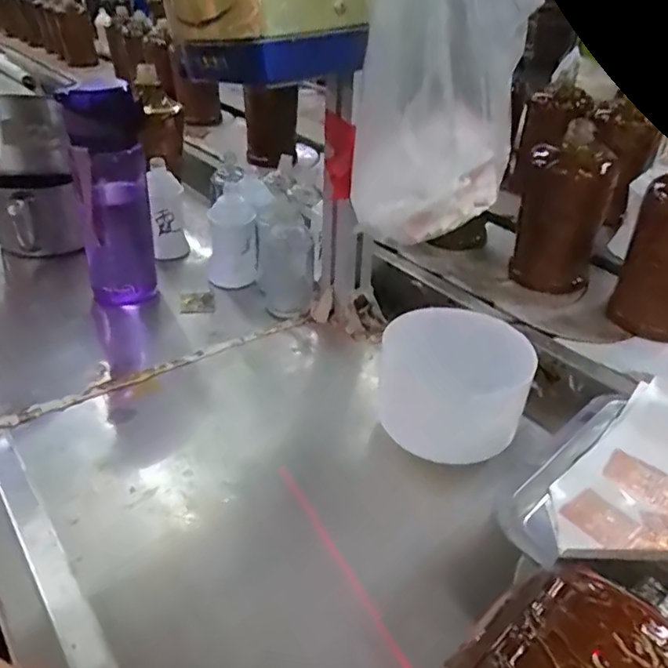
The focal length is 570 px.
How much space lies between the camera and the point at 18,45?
1.62 meters

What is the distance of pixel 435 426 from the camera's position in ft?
1.48

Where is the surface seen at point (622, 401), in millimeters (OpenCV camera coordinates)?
(226, 53, 449)

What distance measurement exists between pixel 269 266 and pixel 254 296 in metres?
0.04

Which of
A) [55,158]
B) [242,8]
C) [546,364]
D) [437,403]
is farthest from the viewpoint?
[55,158]

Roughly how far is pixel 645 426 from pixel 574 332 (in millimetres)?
179

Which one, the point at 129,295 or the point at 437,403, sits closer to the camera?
the point at 437,403

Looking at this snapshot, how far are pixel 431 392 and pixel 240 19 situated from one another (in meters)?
0.30

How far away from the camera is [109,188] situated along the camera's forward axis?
592mm

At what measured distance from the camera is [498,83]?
0.43 metres

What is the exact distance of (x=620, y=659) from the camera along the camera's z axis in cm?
19.1

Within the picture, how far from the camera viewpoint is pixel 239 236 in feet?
2.15

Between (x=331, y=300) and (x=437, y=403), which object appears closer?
(x=437, y=403)

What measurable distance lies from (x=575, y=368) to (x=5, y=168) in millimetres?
663

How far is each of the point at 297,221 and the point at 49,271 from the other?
0.33 m

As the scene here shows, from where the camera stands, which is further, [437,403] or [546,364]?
[546,364]

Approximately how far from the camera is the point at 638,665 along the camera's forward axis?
0.620 feet

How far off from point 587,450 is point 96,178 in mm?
505

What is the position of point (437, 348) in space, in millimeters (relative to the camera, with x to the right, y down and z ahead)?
(85, 12, 472)

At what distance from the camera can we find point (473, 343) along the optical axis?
463 mm

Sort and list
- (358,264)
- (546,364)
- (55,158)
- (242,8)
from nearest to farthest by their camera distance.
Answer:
(242,8), (546,364), (358,264), (55,158)

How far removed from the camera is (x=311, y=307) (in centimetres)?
64.3

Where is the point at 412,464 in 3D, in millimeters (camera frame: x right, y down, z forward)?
(64, 107, 470)
